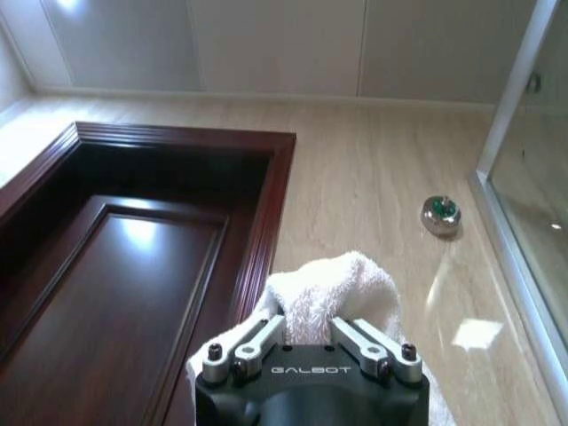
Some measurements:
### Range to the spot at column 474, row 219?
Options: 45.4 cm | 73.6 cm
73.6 cm

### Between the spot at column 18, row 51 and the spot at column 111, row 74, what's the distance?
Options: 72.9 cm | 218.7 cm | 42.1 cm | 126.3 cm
42.1 cm

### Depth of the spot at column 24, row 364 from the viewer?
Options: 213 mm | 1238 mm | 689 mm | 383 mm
689 mm

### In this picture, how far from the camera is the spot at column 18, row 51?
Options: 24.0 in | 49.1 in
49.1 in

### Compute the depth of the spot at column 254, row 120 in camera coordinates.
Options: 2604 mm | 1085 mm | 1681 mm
1085 mm

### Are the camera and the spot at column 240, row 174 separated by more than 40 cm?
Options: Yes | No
Yes

